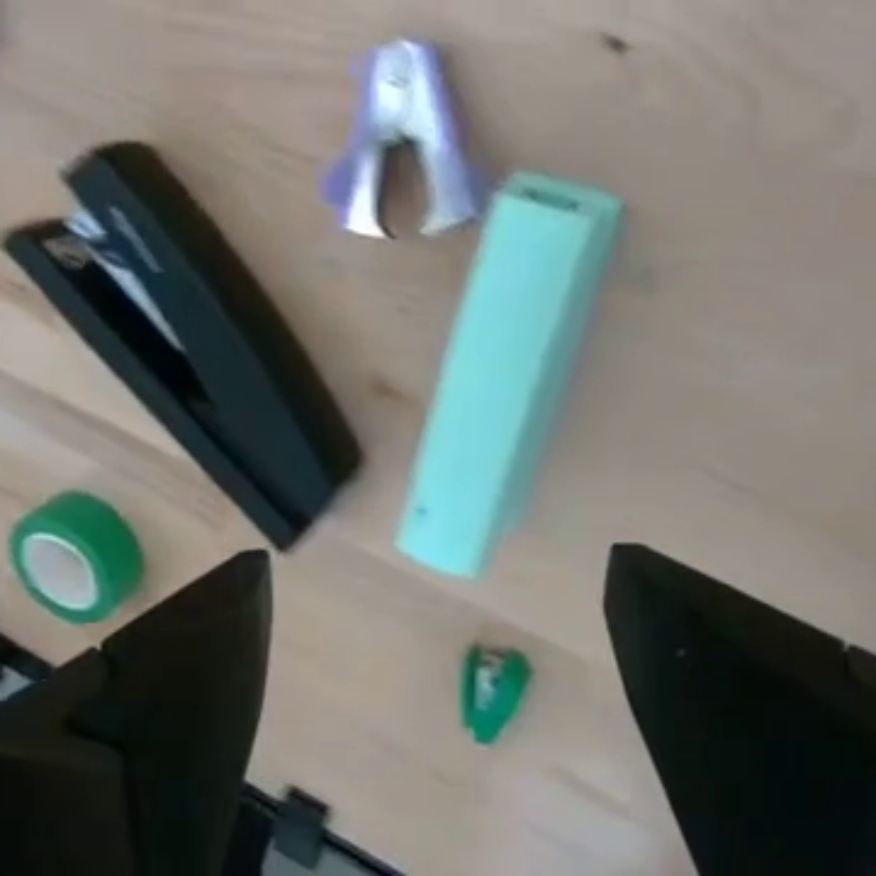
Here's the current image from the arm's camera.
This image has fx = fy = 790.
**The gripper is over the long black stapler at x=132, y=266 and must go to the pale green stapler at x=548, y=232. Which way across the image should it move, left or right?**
right

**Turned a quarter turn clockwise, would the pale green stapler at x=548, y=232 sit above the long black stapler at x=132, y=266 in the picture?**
no

